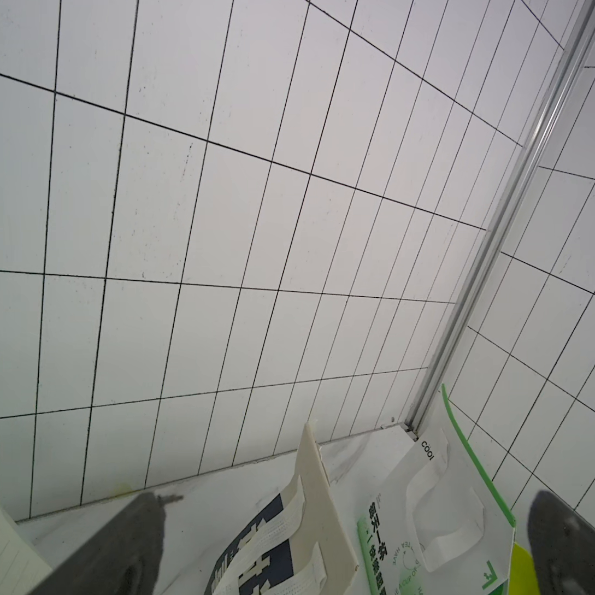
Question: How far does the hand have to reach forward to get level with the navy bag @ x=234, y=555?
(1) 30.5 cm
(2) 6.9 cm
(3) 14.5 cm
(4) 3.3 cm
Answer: (3)

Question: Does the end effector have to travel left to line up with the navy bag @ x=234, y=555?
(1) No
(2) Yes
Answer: (2)

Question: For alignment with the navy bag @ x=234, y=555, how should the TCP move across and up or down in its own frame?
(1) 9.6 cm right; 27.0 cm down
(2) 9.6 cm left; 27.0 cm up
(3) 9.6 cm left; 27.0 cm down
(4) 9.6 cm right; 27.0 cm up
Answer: (3)

